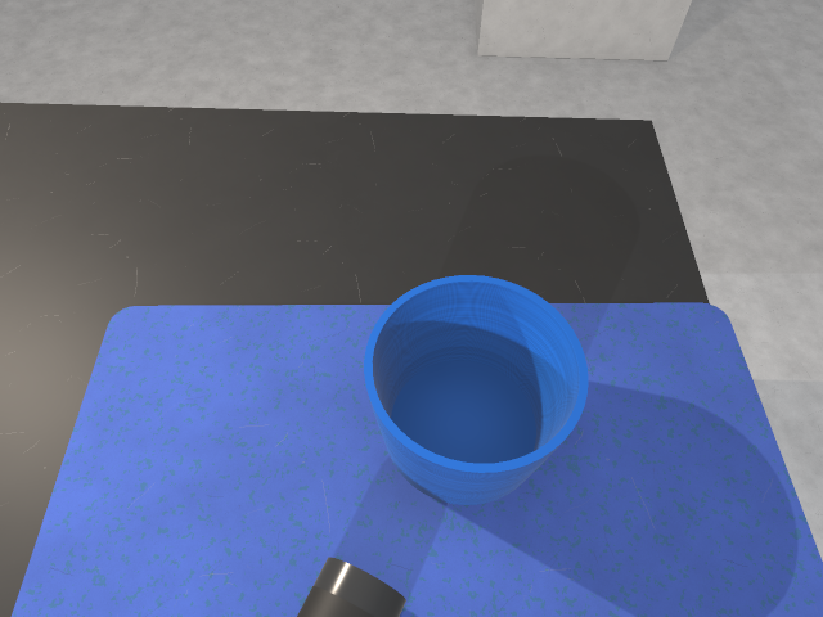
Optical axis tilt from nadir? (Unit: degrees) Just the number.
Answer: 34
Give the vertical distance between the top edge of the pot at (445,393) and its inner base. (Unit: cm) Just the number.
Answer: 7.8
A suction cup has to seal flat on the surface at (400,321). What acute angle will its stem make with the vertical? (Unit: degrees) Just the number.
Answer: 85
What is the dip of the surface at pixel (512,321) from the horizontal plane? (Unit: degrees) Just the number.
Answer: 84
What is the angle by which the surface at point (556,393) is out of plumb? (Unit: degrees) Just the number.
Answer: 6
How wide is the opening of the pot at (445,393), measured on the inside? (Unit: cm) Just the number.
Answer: 10.8
